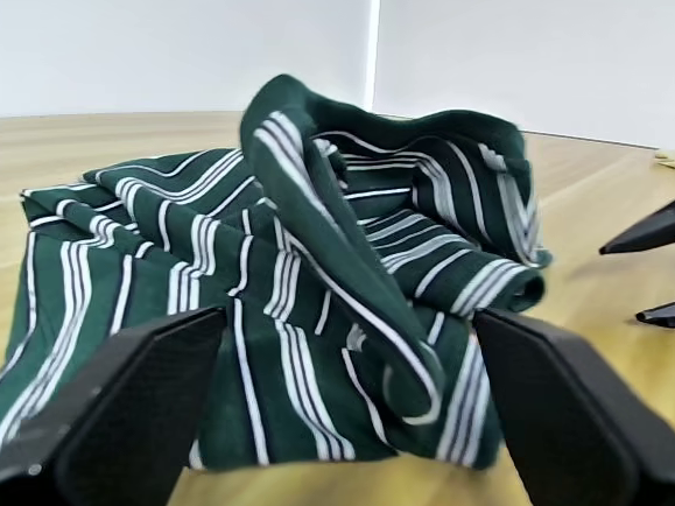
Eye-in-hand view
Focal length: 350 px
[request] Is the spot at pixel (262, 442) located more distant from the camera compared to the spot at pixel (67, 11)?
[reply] No
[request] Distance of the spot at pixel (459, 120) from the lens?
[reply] 7.4 inches.
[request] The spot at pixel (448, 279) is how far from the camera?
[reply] Roughly 5.7 inches.
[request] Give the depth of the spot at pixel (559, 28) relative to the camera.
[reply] It's roughly 27.1 inches from the lens.
